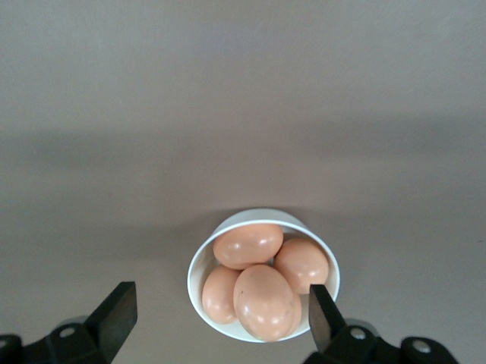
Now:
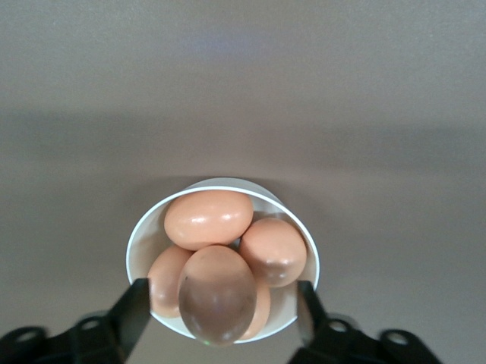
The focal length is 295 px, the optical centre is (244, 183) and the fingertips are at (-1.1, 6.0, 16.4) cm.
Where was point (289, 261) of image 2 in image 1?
[315, 273]
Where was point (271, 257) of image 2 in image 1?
[301, 271]
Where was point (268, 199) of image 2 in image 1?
[294, 225]
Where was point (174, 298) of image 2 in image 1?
[227, 308]
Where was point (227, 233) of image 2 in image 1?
[265, 254]
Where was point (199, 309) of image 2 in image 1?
[254, 315]
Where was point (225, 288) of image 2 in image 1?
[272, 298]
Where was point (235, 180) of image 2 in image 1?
[266, 210]
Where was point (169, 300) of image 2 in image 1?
[223, 310]
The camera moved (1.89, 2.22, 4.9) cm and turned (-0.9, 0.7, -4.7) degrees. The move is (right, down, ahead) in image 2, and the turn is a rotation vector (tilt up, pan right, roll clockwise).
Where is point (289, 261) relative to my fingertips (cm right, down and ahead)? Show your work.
In image 1: (315, 273)
Lens distortion: small
With the camera's turn undone = (315, 273) rotated by (0.9, -0.7, 4.7) degrees = (304, 273)
Shift in x = 304 - 289 = 15 px
Pixels from centre = 304 - 244 = 60 px
Depth = (focal length × move right - pixels from centre × move ahead) / shift = (295 × 1.89 - 60 × 4.9) / 15 = (557.55 - 294) / 15 = 263.55 / 15 = 17.6 cm
Right of the camera = (x - centre x) × depth / focal length = (289 - 244) × 17.6 / 295 = 2.7 cm
Down from the camera = (y - centre y) × depth / focal length = (261 - 183) × 17.6 / 295 = 4.7 cm
Offset = (right, down, depth) - fingertips = (2.7, 4.7, 17.6) - (-1.1, 6.0, 16.4) = (3.8, -1.3, 1.2) cm
Is that point where the fingertips would close? maybe
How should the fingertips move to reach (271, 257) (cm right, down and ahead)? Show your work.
In image 1: (301, 271)
Lens distortion: small
With the camera's turn undone = (301, 271) rotated by (0.9, -0.7, 4.7) degrees = (290, 270)
Shift in x = 290 - 271 = 19 px
Pixels from centre = 290 - 244 = 46 px
Depth = (focal length × move right - pixels from centre × move ahead) / shift = (295 × 1.89 - 46 × 4.9) / 19 = (557.55 - 225.4) / 19 = 332.15 / 19 = 17.5 cm
Right of the camera = (x - centre x) × depth / focal length = (271 - 244) × 17.5 / 295 = 1.6 cm
Down from the camera = (y - centre y) × depth / focal length = (257 - 183) × 17.5 / 295 = 4.4 cm
Offset = (right, down, depth) - fingertips = (1.6, 4.4, 17.5) - (-1.1, 6.0, 16.4) = (2.7, -1.6, 1.1) cm
Is that point where the fingertips would close? maybe
